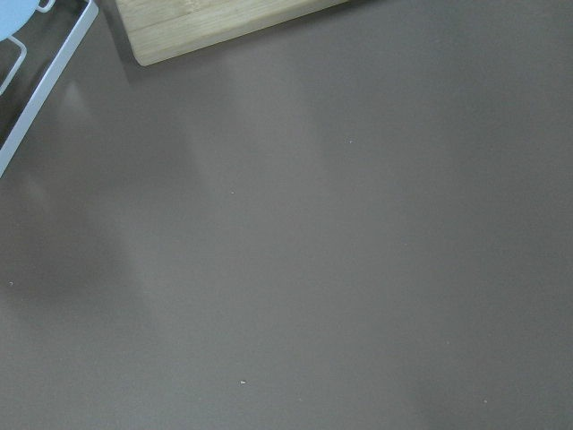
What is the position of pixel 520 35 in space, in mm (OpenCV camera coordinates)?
(189, -147, 334)

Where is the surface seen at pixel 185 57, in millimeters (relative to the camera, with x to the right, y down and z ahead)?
(-78, -122, 319)

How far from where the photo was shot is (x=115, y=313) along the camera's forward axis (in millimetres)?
308

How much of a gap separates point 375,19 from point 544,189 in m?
0.190

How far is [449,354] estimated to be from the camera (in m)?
0.320

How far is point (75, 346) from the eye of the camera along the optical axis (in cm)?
30.6

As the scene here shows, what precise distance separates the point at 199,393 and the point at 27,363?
127mm

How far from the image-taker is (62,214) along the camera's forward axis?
0.309m

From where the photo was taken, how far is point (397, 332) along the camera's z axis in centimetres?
31.9

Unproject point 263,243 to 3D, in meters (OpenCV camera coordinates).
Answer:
(-0.018, 0.020, 0.316)

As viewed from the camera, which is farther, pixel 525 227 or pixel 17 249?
pixel 525 227

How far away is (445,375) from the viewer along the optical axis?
319mm

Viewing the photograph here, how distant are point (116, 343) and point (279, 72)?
23.9 cm

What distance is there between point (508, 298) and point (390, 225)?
10.9 centimetres

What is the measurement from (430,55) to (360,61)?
5.6 cm

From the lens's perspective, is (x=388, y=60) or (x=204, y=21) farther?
(x=388, y=60)

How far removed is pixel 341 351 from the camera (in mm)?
316

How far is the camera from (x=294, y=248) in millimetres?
317

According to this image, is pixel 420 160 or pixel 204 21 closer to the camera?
pixel 204 21

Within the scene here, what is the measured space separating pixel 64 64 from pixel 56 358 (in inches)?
8.64

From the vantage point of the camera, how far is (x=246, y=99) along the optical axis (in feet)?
1.051
